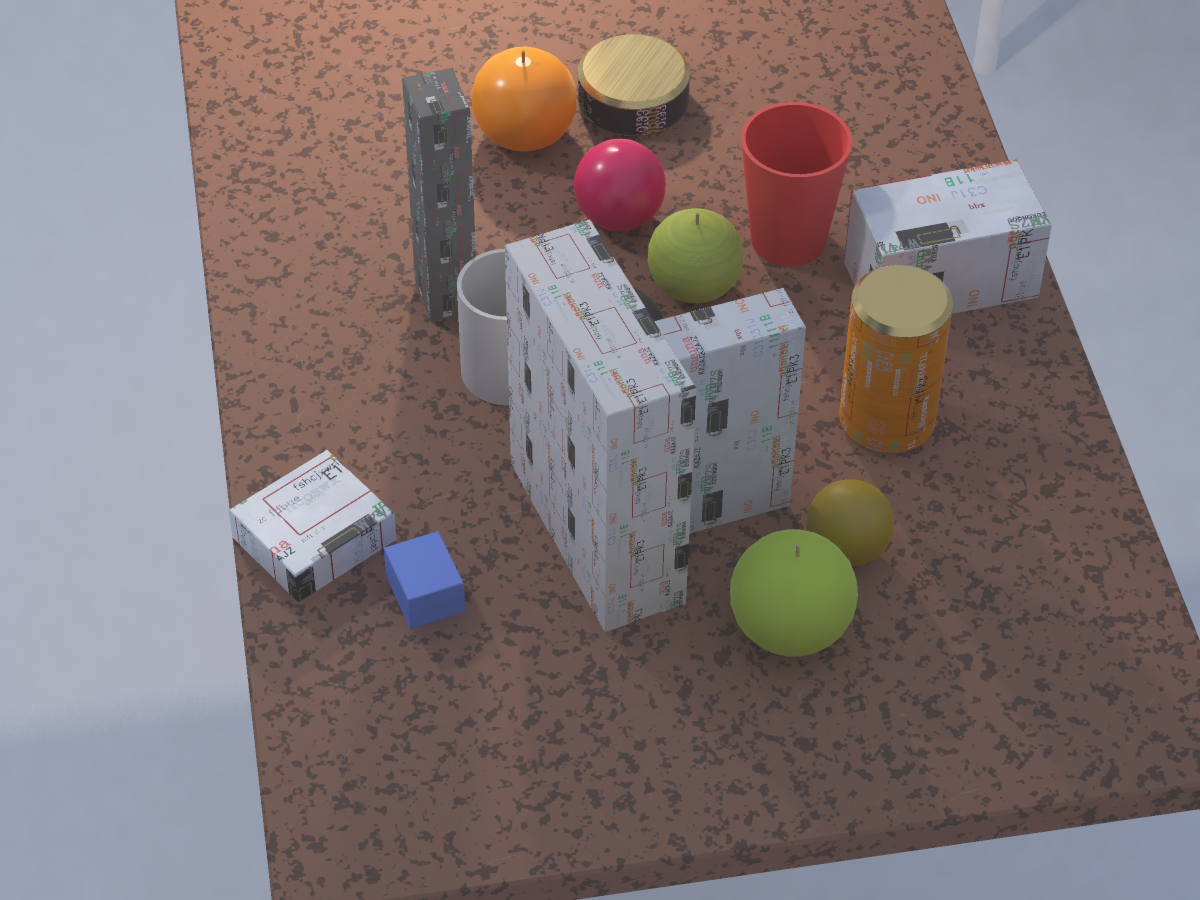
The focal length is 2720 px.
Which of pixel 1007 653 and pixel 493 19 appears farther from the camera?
pixel 493 19

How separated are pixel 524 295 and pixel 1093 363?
4.729ft

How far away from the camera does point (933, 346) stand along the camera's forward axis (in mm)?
1772

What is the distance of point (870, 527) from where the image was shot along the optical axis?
174.3cm

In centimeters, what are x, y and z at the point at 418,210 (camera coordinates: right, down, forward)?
(-12.5, -16.4, 186.7)

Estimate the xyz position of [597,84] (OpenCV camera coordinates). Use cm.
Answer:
(-0.2, -27.4, 204.2)

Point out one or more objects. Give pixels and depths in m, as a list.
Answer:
- block (424, 579): 1.733 m
- ball (619, 185): 1.939 m

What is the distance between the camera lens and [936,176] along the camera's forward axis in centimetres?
192.2

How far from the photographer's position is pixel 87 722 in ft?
8.74

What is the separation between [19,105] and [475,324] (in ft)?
5.23

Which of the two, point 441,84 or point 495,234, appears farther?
point 495,234

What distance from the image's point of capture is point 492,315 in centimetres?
181.3

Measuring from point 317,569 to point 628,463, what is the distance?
0.24 m

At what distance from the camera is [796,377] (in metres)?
1.72

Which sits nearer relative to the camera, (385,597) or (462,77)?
(385,597)

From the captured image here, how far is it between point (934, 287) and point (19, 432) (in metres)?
1.42

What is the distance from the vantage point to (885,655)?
68.27 inches

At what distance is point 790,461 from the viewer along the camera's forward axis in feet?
5.84
